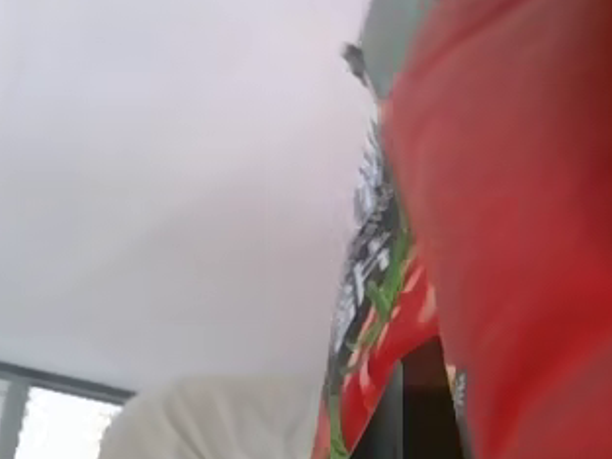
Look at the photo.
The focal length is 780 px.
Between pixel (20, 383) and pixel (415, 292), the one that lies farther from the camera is pixel (20, 383).
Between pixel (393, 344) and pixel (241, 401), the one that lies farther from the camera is pixel (241, 401).
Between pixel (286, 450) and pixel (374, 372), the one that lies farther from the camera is pixel (286, 450).
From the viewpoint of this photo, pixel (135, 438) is 84.9 centimetres away.
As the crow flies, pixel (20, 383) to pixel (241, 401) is 50.5 centimetres.
